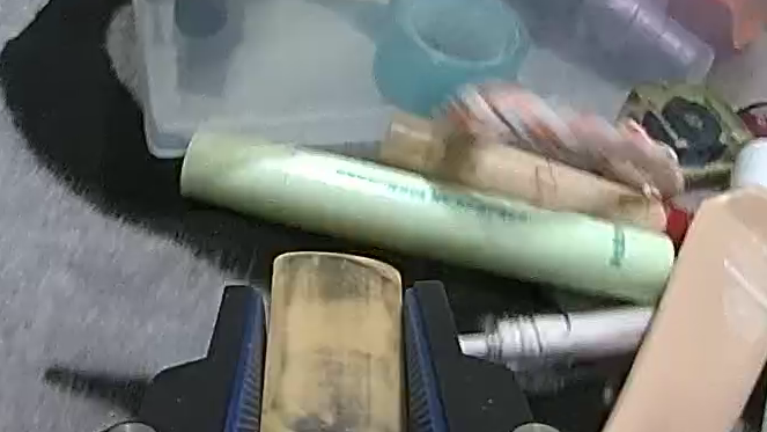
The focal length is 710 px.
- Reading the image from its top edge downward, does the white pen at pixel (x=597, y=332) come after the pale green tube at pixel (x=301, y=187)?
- yes
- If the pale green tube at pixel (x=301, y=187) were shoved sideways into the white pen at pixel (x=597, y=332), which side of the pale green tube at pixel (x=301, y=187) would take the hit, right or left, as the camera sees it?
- right
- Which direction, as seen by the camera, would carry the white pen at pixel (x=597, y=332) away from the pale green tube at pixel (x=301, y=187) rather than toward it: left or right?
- right
